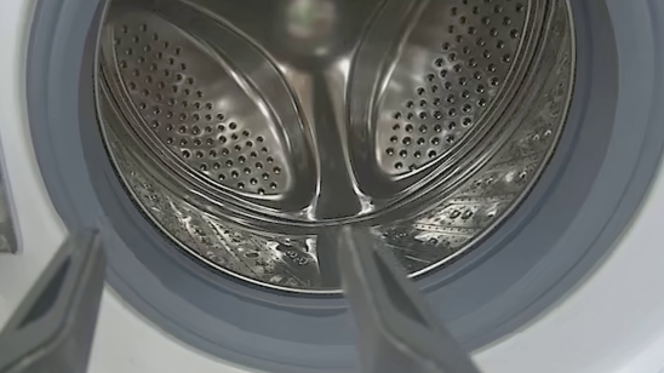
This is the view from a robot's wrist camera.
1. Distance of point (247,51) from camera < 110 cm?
yep
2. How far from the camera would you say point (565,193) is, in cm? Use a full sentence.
Point (565,193) has a depth from the camera of 38.4 cm.
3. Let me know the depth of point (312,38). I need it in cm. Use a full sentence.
In this image, the depth of point (312,38) is roughly 69.1 cm.
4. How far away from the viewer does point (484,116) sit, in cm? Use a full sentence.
The distance from the camera to point (484,116) is 75.9 cm.
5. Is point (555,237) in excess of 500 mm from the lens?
nope
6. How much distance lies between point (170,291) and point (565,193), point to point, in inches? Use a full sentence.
Point (565,193) lies at a distance from point (170,291) of about 9.8 in.
